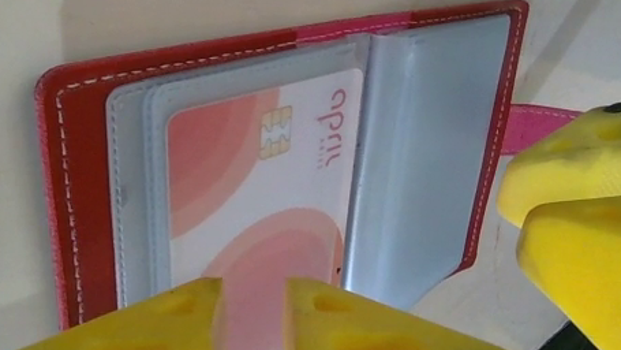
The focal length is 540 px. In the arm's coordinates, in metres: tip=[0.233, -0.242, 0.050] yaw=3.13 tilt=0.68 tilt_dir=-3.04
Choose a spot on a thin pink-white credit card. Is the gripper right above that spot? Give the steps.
Thin pink-white credit card: at (258, 189)
Spot straight below the gripper: (183, 243)
Error right in the picture ~ 0.019 m
Error up in the picture ~ 0.006 m
Picture right, in the arm's axes = (cos(yaw), sin(yaw)) = (cos(3.13), sin(3.13)) = (-1.000, 0.012)
Picture up, in the arm's axes = (-sin(yaw), cos(yaw)) = (-0.012, -1.000)
Move = error right * picture right + error up * picture up = 0.019 * (-1.000, 0.012) + 0.006 * (-0.012, -1.000) = (-0.019, -0.006) m
Target = tip + move = (0.233, -0.242) + (-0.019, -0.006) = (0.214, -0.248) m
Length of the move = sqrt((-0.019)**2 + (-0.006)**2) = 0.01992 m
Lined up (within 0.02 m)? 0.01992 < 0.02, so yes
